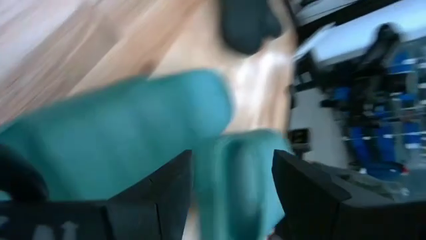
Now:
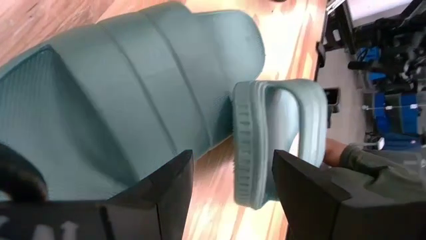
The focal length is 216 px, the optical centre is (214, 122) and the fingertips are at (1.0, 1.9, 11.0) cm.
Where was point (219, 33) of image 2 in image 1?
[188, 91]
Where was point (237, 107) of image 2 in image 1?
[200, 164]
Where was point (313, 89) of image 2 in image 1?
[273, 141]
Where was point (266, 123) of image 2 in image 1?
[227, 178]
